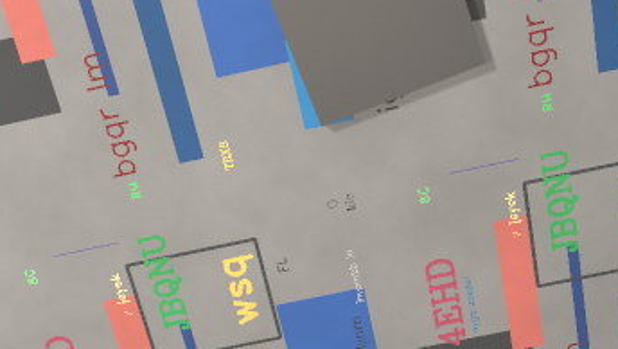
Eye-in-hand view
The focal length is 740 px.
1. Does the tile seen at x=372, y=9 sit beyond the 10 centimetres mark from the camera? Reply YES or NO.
YES.
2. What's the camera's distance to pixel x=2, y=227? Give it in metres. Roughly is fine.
That's 0.36 metres.
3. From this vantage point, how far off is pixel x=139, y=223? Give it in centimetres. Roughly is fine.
36 centimetres from the camera.
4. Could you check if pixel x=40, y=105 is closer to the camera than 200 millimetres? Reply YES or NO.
NO.
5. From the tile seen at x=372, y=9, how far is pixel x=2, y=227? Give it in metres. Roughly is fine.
Roughly 0.21 metres in a straight line.
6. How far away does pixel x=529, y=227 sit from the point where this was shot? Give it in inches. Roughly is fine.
Roughly 14 inches from the viewpoint.
